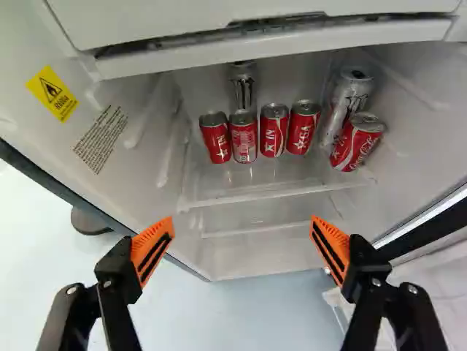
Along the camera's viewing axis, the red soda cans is 345 mm out.
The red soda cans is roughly 56 mm across.
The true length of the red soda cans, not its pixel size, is 110 mm.
